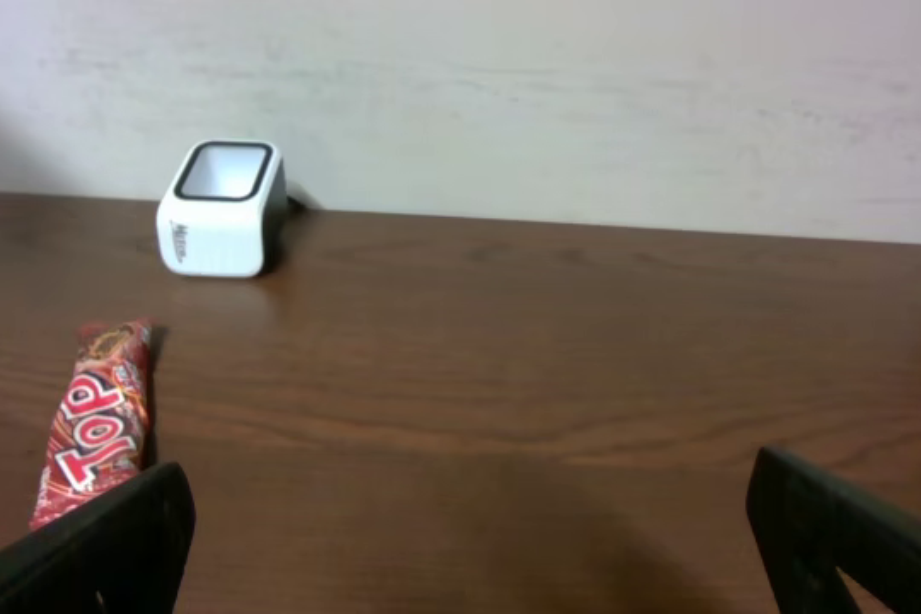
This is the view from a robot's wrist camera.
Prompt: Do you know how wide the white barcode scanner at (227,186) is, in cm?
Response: Approximately 8.8 centimeters.

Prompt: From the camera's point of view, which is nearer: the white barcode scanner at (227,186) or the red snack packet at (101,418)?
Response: The red snack packet.

